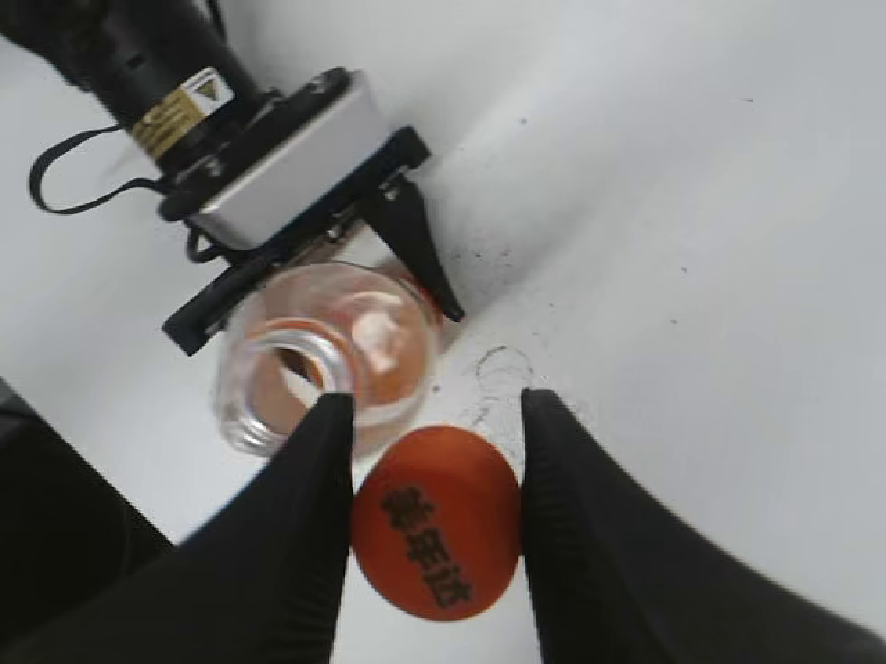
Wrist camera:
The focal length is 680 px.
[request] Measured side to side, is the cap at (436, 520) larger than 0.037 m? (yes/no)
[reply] no
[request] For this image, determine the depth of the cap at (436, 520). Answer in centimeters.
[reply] 10.4 cm
